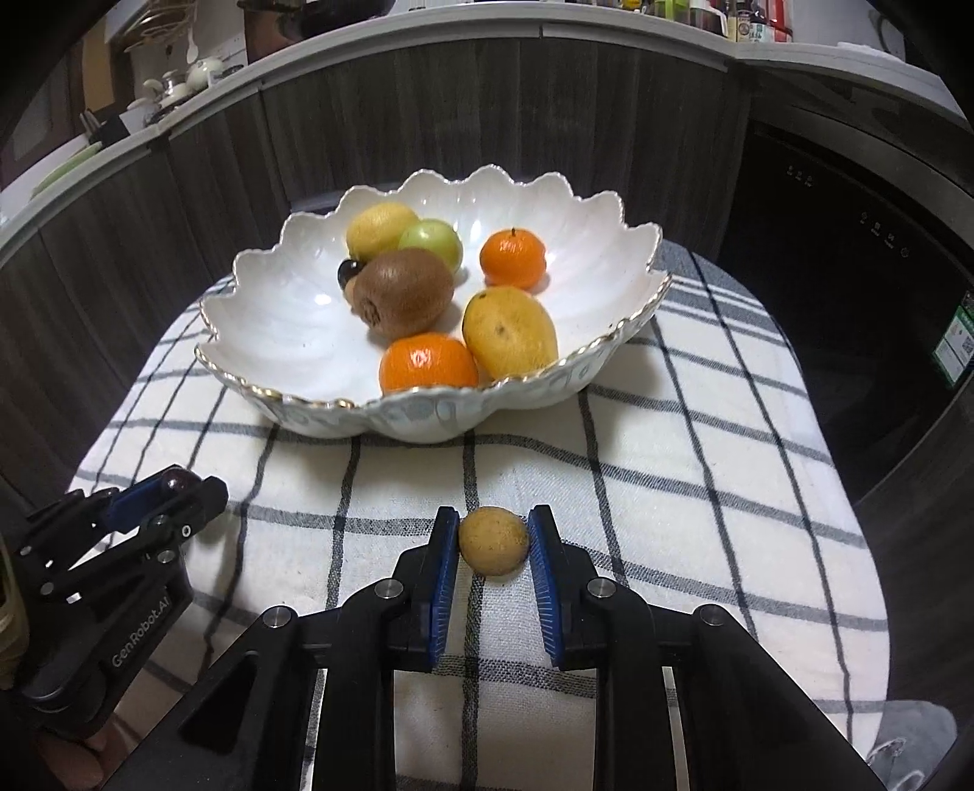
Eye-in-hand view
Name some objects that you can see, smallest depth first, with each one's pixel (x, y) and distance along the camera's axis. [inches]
- green fruit: [508, 331]; 6.2 in
- orange tangerine: [426, 359]; 6.3 in
- brown kiwi: [399, 294]; 7.6 in
- white scalloped bowl: [287, 339]; 8.9 in
- orange tangerine: [514, 257]; 9.1 in
- green fruit: [436, 236]; 9.2 in
- green fruit: [378, 229]; 9.6 in
- dark purple grape: [349, 268]; 9.9 in

